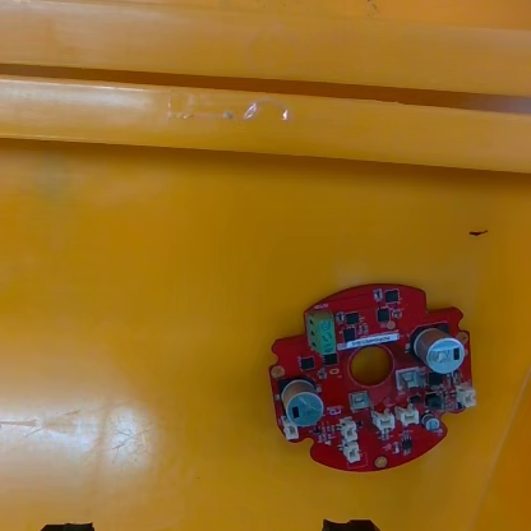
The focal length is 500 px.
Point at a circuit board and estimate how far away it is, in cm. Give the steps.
Pixel: (323, 383)
Endpoints: (273, 390), (470, 365)
Size in the image = √((470 − 273)² + (390 − 365)²) = 199 px
Real size ≈ 9.1 cm
Distance from the camera = focal length × real size ÷ size in the image = 500 × 9.1 ÷ 199 = 22.9 cm
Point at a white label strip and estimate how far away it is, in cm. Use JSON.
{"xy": [387, 335], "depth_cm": 22.1}
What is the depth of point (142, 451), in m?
0.25
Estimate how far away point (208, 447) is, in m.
0.25
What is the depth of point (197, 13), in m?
0.12
